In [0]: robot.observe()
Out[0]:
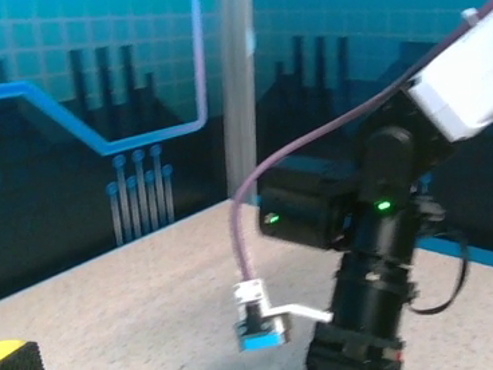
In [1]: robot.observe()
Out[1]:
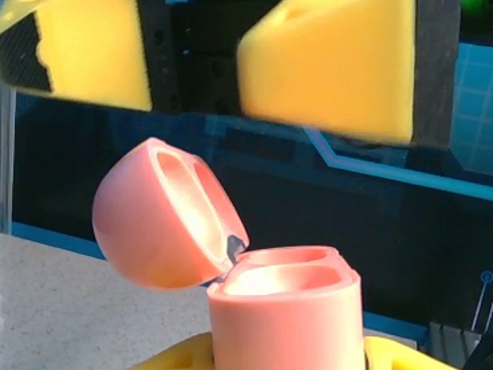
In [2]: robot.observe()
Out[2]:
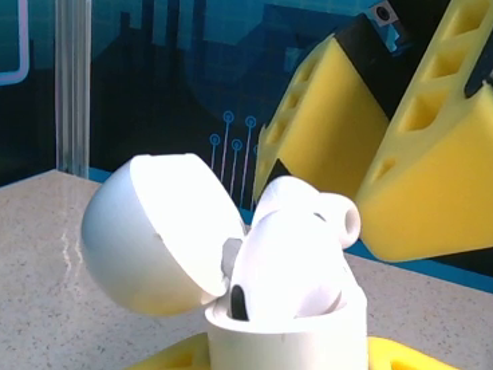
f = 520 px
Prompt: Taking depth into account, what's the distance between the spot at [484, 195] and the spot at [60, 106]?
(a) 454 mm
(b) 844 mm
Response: (b)

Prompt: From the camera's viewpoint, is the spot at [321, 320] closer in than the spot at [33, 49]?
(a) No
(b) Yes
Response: (b)

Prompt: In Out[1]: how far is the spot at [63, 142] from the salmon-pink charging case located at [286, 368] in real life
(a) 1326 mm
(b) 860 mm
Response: (b)

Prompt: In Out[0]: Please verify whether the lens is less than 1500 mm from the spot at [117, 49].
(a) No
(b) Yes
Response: (b)

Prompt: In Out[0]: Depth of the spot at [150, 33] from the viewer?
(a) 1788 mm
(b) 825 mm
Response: (b)

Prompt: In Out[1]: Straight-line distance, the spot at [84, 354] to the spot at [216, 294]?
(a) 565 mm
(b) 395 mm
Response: (a)

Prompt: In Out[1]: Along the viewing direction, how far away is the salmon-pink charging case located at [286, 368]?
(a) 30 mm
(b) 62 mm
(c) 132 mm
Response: (b)

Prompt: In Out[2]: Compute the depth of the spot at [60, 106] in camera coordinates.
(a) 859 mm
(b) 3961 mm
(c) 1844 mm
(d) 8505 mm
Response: (a)

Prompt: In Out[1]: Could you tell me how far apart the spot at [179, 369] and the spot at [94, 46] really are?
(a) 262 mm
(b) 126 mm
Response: (b)

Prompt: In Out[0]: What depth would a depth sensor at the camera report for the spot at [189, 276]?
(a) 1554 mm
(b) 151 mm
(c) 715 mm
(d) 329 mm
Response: (c)

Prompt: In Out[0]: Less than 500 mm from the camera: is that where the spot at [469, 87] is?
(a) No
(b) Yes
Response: (b)

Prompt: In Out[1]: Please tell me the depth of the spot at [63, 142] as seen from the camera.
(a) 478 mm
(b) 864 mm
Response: (b)

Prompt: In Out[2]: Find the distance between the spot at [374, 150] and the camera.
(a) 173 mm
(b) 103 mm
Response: (a)

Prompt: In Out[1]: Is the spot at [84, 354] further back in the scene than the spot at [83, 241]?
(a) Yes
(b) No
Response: (b)

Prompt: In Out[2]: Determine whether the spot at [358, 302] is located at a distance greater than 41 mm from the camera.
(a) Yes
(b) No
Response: (a)

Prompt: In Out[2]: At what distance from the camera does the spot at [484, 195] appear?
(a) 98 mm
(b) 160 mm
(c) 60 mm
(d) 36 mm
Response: (a)

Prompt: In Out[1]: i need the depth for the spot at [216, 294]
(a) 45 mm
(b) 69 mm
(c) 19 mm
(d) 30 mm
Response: (b)

